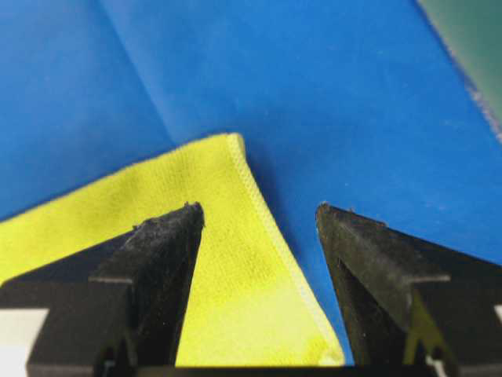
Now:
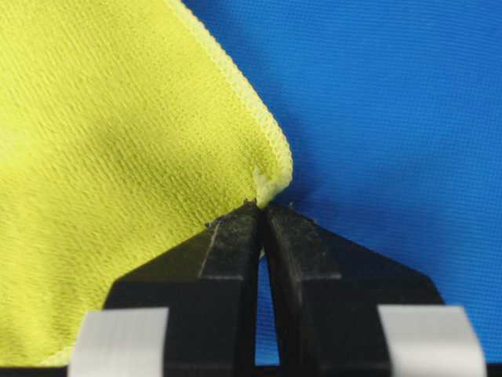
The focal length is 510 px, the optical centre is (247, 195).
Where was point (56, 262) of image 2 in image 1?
out of view
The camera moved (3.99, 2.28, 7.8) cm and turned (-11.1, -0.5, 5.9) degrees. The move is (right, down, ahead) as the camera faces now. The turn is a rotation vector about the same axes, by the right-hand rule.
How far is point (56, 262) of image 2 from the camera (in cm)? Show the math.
Match in image 1: out of view, so can't triangulate
Depth by eye ≈ 17.2 cm
